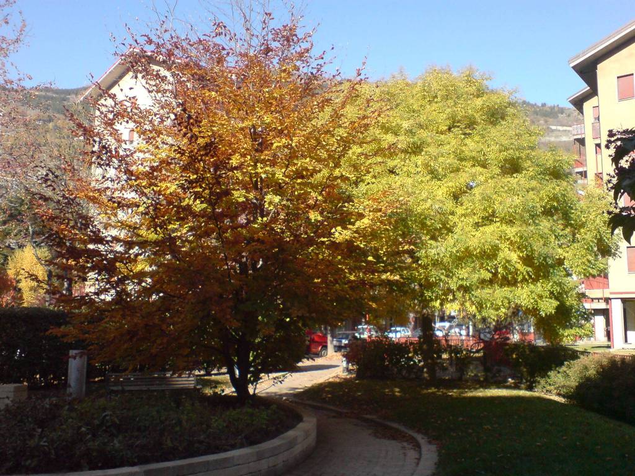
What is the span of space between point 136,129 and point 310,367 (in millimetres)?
16309

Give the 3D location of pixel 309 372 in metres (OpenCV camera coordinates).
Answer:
(-0.31, 4.98, 22.30)

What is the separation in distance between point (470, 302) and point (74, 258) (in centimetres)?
988

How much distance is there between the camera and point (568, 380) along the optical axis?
551 inches

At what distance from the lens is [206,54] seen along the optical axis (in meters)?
13.0

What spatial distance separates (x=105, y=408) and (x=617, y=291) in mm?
34500

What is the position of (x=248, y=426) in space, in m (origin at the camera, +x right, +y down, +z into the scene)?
(-0.91, 2.50, 7.96)

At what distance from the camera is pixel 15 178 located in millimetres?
17766

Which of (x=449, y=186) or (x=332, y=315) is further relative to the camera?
(x=449, y=186)

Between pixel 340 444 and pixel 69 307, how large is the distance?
4.72 m

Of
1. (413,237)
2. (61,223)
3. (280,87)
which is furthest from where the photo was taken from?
(413,237)

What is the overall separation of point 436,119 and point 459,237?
4145 millimetres

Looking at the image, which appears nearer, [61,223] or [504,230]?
[61,223]

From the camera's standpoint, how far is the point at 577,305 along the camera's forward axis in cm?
1558

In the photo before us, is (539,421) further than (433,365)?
No

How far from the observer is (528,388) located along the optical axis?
1600 centimetres

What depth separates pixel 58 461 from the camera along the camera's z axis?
6.09 m

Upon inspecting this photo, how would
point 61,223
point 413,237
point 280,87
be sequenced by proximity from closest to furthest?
1. point 61,223
2. point 280,87
3. point 413,237

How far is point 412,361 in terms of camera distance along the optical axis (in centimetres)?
1800

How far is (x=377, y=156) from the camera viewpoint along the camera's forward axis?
12.8 meters

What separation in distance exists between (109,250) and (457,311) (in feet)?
35.6

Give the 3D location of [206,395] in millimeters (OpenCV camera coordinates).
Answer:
(-1960, 2794, 10633)

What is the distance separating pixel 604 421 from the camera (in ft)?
33.7
